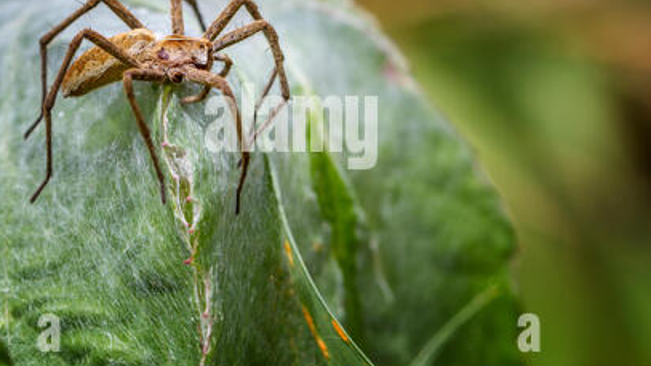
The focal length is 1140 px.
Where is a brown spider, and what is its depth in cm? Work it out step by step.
Position in the image: (155, 67)
Endpoints: (43, 80), (280, 51)
Size in pixels = sqrt((280 - 43)^2 + (80 - 51)^2) = 239 px
Real size ≈ 3.3 cm
Depth = focal length * real size / size in pixels = 1140 * 3.3 / 239 = 15.7 cm
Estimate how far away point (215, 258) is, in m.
0.135
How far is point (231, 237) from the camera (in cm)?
13.8
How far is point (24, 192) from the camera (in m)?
0.147
